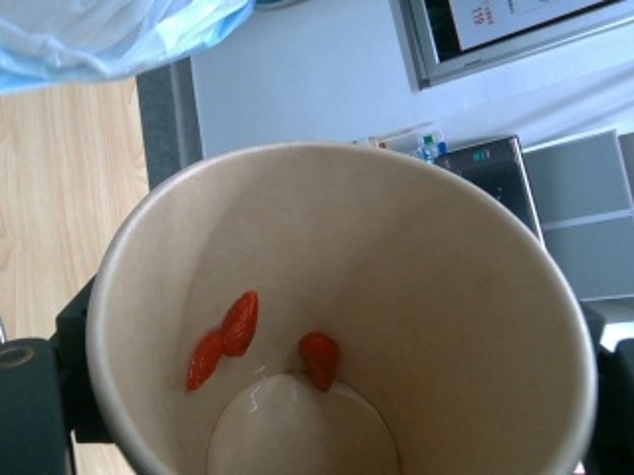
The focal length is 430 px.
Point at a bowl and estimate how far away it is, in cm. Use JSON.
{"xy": [387, 260], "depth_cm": 10.5}
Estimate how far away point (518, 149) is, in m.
1.611
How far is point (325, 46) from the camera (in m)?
1.491
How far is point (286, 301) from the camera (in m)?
0.123
